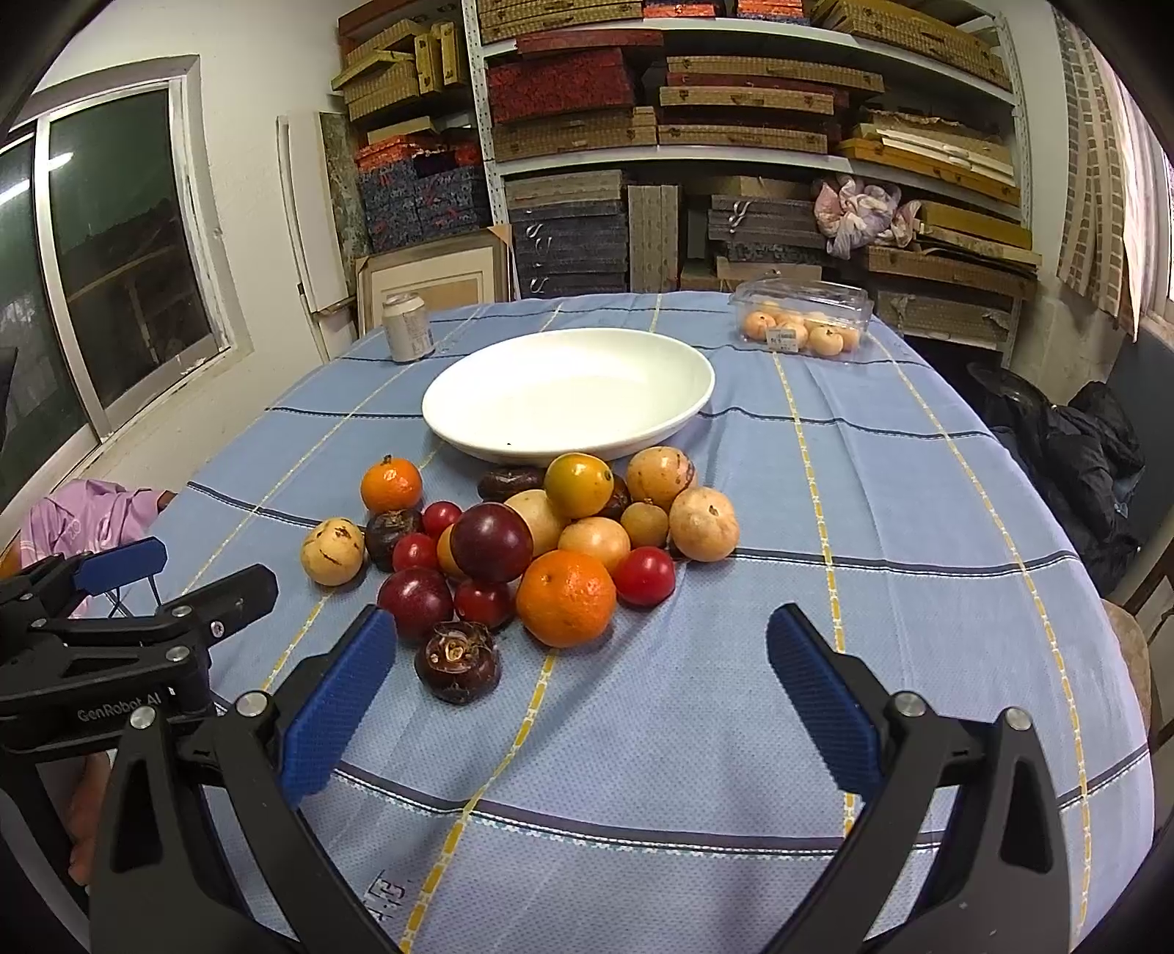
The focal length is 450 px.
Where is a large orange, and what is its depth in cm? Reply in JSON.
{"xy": [564, 601], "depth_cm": 20.1}
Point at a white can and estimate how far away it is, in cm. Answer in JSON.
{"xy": [405, 316], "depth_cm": 55.2}
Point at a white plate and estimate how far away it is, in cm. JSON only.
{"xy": [605, 392], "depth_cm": 42.9}
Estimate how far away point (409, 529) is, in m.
0.278
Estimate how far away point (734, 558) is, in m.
0.254
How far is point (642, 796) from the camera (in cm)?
15.4
